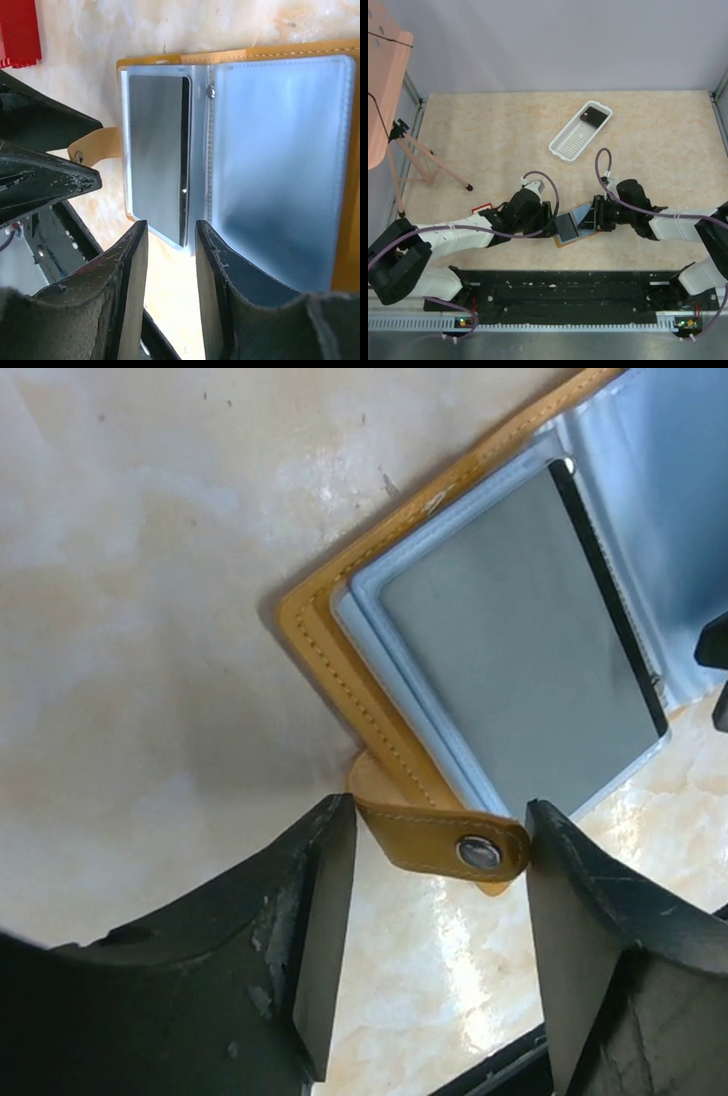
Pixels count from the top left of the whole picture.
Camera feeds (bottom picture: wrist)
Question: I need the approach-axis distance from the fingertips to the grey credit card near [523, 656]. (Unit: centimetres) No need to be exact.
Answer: 4 centimetres

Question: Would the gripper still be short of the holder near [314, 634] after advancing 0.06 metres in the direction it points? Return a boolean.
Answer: False

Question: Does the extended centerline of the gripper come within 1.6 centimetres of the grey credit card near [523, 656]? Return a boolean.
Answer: False

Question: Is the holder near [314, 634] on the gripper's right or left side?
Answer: Left

